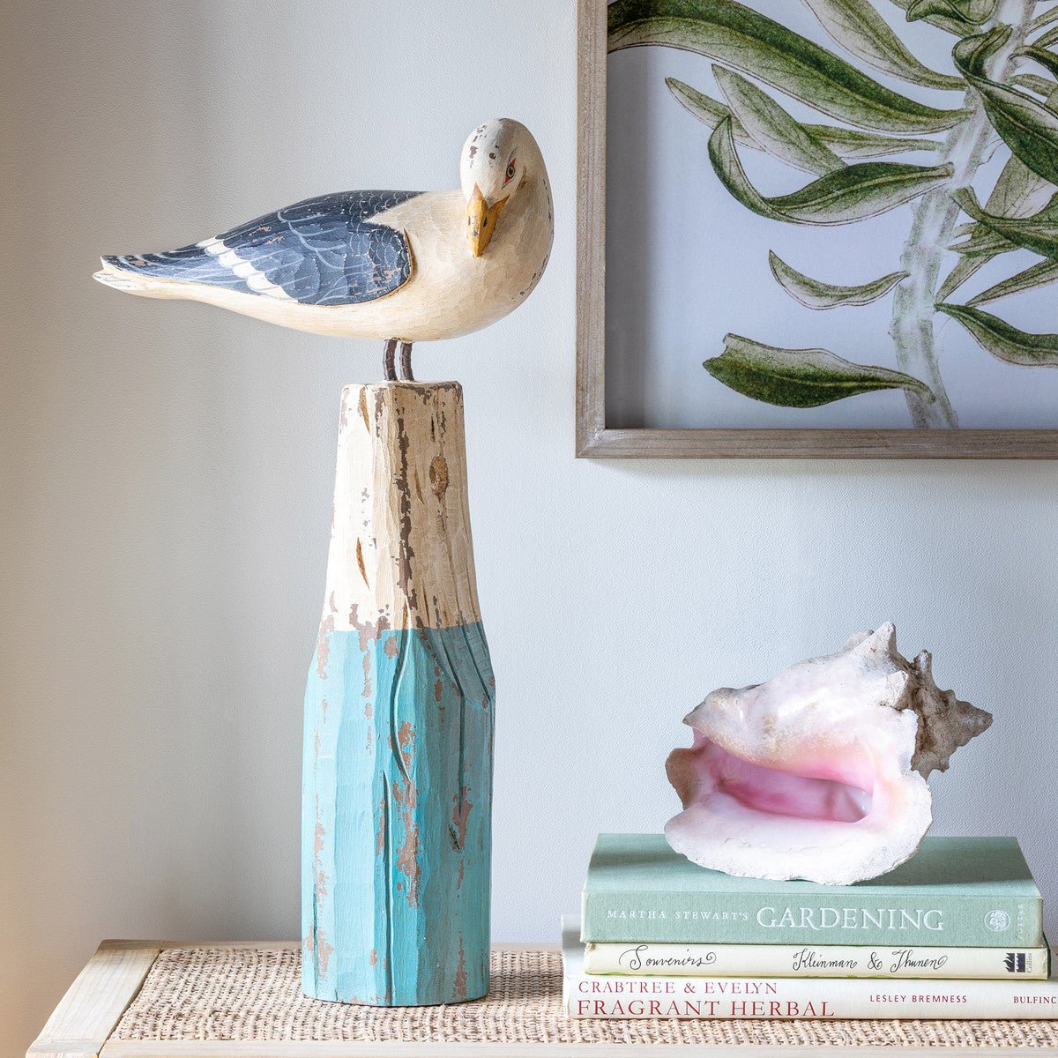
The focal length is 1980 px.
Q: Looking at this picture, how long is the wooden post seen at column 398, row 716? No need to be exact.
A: 0.38m
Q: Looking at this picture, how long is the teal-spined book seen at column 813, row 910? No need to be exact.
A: 0.28m
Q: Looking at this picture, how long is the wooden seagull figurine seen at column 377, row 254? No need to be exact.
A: 0.27m
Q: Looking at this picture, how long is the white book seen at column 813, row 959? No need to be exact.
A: 0.28m
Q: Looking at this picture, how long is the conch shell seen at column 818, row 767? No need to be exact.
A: 0.21m
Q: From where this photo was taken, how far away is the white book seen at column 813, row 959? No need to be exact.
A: 1.21m
